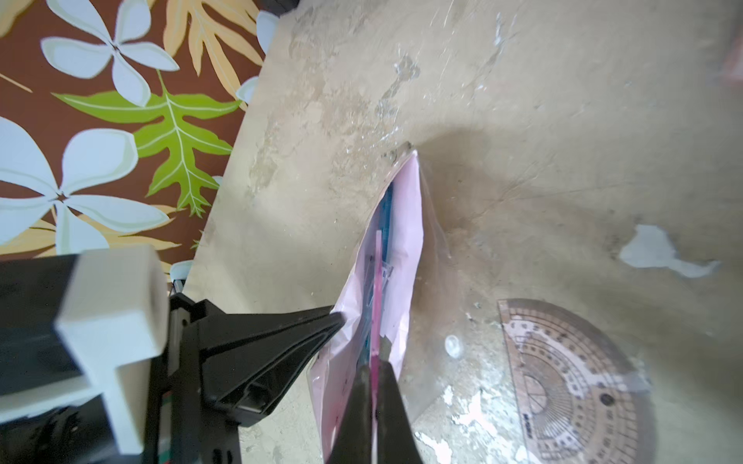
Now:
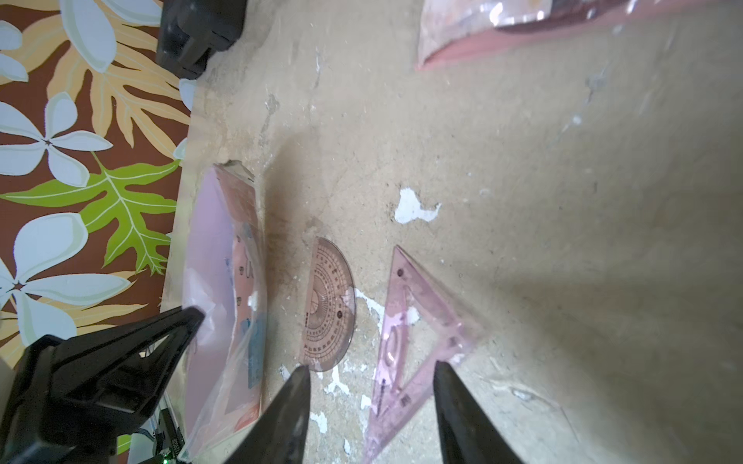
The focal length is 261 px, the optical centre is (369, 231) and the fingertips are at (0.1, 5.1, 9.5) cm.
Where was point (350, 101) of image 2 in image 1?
[555, 93]
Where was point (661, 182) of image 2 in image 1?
out of view
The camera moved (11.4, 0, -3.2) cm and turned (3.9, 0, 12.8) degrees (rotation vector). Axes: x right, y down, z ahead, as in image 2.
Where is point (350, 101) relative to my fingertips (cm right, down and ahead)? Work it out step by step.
Same point in image 1: (555, 93)
Lens distortion: small
With the camera's turn undone = (555, 93) rotated by (-3.9, 0, -12.8) degrees = (516, 79)
Disparity in x = 516 − 350 = 166 px
Pixels from centre = 516 − 369 = 147 px
Depth = (focal length × move right − pixels from centre × move ahead) / disparity = (261 × 11.4 − 147 × (-3.2)) / 166 = (2975.4 − (-470.4)) / 166 = 3445.8 / 166 = 20.8 cm
Right of the camera ≈ -1.5 cm
Down from the camera ≈ -9.7 cm
Offset = (right, down, depth) − fingertips = (-1.5, -9.7, 20.8) − (0.1, 5.1, 9.5) = (-1.6, -14.8, 11.3) cm
Between the fingers? no
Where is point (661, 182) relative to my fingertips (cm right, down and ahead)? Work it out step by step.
Same point in image 1: out of view, so can't triangulate
Depth by eye ≈ 9.2 cm
Right of the camera = (x − centre x) × depth / focal length = (661 − 369) × 9.2 / 261 = 10.3 cm
Down from the camera = (y − centre y) × depth / focal length = (182 − 231) × 9.2 / 261 = -1.7 cm
Offset = (right, down, depth) − fingertips = (10.3, -1.7, 9.2) − (0.1, 5.1, 9.5) = (10.2, -6.8, -0.3) cm
Between the fingers? no
